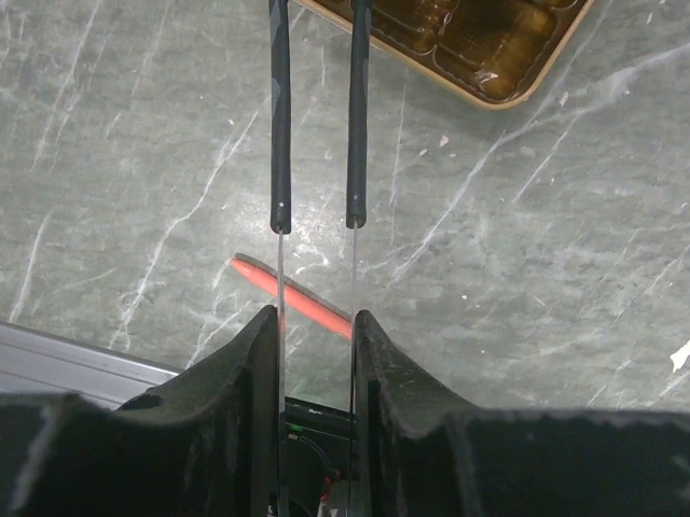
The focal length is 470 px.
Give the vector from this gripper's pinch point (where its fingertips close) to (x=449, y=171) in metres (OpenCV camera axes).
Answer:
(0.069, -0.070, 0.128)

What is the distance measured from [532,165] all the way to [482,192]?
31 mm

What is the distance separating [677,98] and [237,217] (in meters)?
0.26

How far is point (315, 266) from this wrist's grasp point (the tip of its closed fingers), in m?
0.16

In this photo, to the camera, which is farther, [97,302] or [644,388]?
[97,302]

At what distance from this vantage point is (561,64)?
0.814ft

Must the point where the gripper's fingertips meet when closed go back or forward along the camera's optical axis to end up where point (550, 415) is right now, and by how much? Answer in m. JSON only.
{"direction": "back", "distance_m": 0.115}

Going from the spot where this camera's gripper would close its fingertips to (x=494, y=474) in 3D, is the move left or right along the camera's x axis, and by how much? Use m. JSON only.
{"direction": "right", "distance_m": 0.018}

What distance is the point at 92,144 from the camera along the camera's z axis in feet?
0.97

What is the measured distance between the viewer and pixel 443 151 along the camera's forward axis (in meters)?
0.27

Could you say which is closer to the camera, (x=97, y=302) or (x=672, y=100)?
(x=672, y=100)

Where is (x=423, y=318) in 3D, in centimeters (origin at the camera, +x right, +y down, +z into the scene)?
(5.3, 4.1, 31.7)

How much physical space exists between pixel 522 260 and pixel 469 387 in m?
0.10

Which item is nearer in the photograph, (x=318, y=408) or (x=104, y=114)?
(x=104, y=114)

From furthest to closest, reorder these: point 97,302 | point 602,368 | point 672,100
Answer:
point 97,302 > point 602,368 > point 672,100

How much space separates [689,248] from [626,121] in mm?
89

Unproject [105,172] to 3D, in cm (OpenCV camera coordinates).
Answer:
(-15.7, -5.6, 30.2)

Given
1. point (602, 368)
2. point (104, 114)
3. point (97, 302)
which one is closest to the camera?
point (104, 114)

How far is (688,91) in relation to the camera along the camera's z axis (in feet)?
0.81

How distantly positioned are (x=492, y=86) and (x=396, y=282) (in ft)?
0.44

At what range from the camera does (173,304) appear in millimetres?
335

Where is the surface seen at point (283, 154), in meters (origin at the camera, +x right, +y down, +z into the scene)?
(-0.018, -0.031, 0.137)

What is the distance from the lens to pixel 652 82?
0.25 metres

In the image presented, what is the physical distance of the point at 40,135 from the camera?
29.6cm

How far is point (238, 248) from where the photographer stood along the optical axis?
312mm

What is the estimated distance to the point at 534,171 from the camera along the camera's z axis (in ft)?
0.89

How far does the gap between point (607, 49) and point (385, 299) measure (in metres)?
0.19
